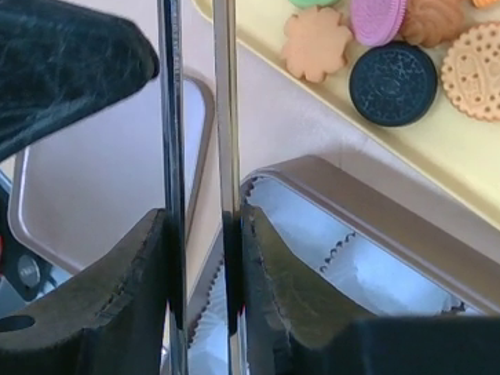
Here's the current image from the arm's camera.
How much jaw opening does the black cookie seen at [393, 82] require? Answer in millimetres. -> approximately 47 millimetres
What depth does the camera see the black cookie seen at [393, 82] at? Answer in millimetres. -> approximately 292 millimetres
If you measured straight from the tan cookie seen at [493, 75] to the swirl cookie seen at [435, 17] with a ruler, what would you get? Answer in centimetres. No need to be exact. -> approximately 4 centimetres
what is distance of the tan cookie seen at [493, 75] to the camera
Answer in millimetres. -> approximately 267 millimetres
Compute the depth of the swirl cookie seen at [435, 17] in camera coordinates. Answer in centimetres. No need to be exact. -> approximately 27 centimetres
